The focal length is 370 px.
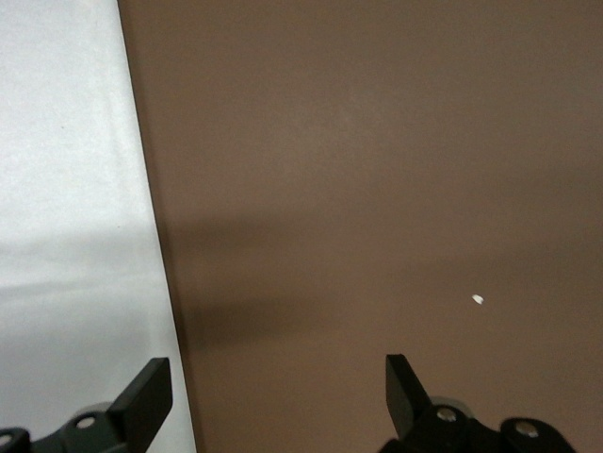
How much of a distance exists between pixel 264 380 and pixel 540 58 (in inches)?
15.41

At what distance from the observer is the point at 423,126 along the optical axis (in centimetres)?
32.6

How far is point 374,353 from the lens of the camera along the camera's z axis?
1.157ft

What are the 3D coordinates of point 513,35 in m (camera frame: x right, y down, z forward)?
(0.186, -0.171, 0.322)

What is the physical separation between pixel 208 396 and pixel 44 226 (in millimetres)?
213

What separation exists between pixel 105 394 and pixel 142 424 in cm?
26.7

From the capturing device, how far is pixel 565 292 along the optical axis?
36.0 centimetres

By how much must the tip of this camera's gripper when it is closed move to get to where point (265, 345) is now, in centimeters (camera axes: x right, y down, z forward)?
(-2.6, 5.1, 17.9)

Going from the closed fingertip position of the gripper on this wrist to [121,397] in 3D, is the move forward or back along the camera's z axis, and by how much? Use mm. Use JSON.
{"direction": "back", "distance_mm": 47}

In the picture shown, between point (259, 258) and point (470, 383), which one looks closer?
point (259, 258)

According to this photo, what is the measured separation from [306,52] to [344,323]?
24.5cm

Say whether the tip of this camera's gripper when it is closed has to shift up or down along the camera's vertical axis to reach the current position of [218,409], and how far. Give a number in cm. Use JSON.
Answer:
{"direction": "down", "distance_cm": 11.4}

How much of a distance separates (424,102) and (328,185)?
0.371ft

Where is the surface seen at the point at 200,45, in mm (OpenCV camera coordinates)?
(-87, -152, 303)

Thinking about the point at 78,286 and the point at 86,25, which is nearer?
the point at 86,25

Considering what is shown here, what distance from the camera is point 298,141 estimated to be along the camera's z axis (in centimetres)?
32.0

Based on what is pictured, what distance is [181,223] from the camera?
0.32m

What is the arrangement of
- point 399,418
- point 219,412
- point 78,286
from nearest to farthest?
point 399,418 → point 78,286 → point 219,412

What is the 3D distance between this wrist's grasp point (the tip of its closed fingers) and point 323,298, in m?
0.18

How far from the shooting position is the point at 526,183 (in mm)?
341

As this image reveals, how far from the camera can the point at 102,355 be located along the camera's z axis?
33.2cm

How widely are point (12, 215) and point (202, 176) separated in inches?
6.49

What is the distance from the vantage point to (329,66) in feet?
1.03

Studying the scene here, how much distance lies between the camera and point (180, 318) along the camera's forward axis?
1.094ft

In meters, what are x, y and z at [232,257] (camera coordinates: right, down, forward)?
(-0.065, 0.026, 0.329)

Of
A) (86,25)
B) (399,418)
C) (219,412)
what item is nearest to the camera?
(399,418)

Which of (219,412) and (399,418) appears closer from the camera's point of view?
(399,418)
